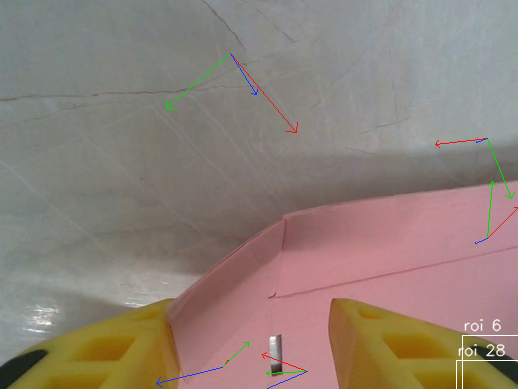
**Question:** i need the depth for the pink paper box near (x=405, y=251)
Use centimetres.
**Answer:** The camera is 13.0 cm from the pink paper box near (x=405, y=251).

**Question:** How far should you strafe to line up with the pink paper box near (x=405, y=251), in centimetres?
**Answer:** 6.1 cm right or so.

